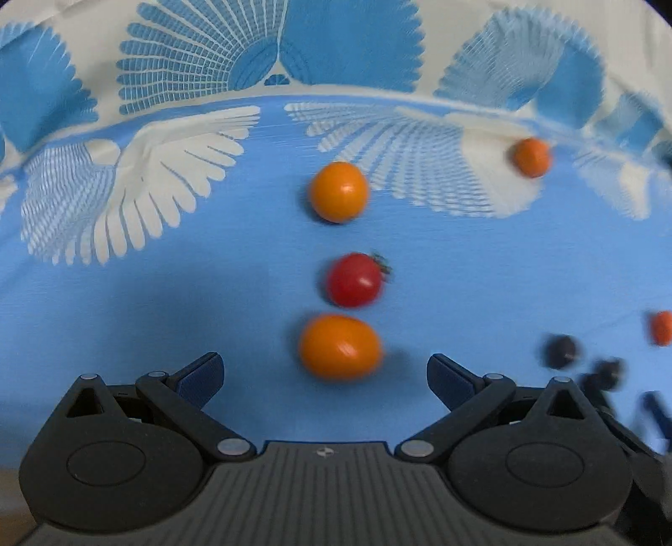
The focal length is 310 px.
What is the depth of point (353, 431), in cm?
15.2
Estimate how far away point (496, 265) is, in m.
0.200
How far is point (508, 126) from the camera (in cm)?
26.6
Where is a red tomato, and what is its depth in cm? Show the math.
Pixel: (355, 277)
Edge pixels: (348, 307), (362, 253)
Size in the image = √((362 - 348)² + (307 - 253)²) = 56 px
Actual size ≈ 3.0 cm
Depth = focal length · actual size / size in the image = 310 · 3.0 / 56 = 16.6 cm
